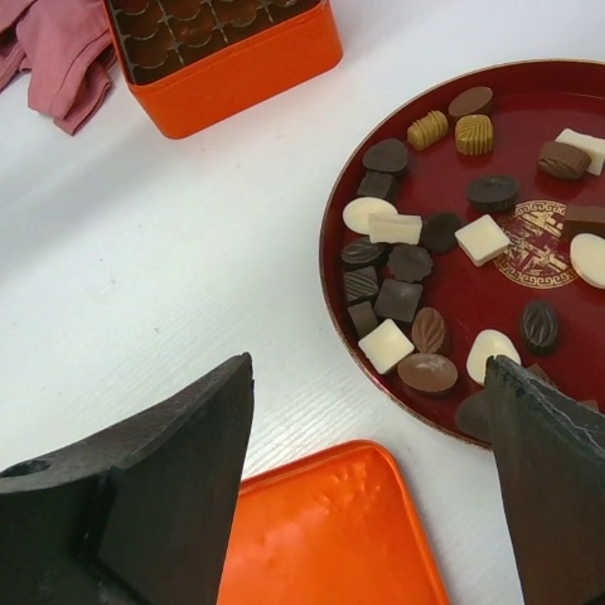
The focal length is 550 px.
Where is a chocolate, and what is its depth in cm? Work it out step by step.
Pixel: (410, 264)
Endpoints: (388, 263), (432, 263)
Apparent size = 432 - 388 = 44 px
Real size ~ 2.9 cm
Depth = focal length * real size / apparent size = 550 * 2.9 / 44 = 36.2 cm
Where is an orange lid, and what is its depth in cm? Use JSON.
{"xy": [329, 542], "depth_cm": 31.5}
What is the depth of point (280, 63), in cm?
46.4
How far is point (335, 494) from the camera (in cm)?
32.6
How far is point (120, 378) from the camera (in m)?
0.393
